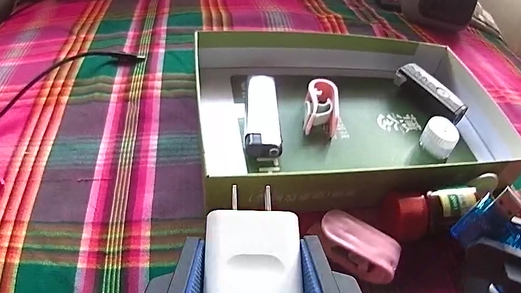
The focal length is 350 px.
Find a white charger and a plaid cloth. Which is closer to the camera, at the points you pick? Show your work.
White charger: pixel (251, 266), depth: about 10.6 cm
Plaid cloth: pixel (47, 225), depth: about 17.1 cm
Comparison: 10.6 < 17.1
Answer: white charger
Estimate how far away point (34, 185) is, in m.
0.188
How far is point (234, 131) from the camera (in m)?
0.230
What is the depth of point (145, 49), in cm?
29.5
